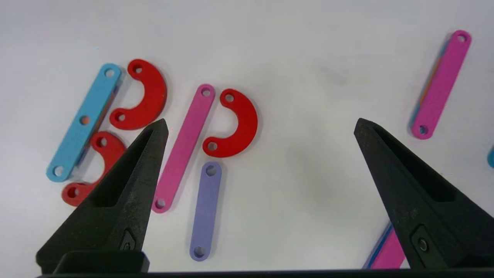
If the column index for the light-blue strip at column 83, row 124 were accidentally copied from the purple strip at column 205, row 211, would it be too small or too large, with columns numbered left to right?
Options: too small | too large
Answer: too large
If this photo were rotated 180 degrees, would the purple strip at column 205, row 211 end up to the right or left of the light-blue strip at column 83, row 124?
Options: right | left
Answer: left
